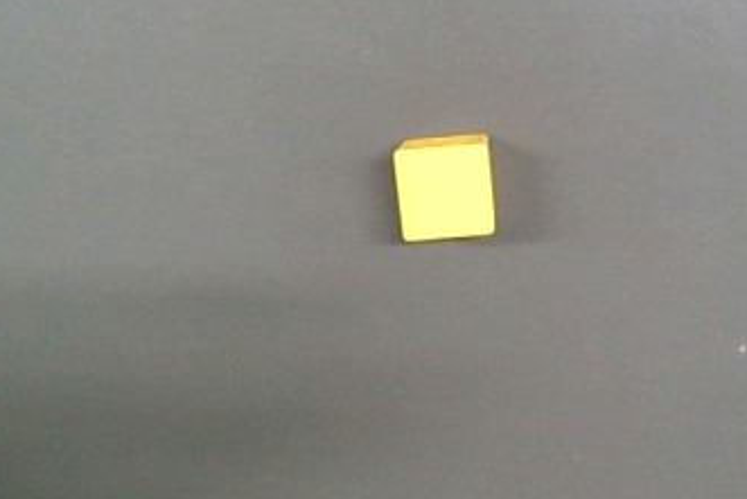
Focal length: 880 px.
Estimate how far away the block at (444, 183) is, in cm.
48.5
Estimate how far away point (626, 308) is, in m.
0.538
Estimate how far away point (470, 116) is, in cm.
51.0
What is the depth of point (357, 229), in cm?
52.6
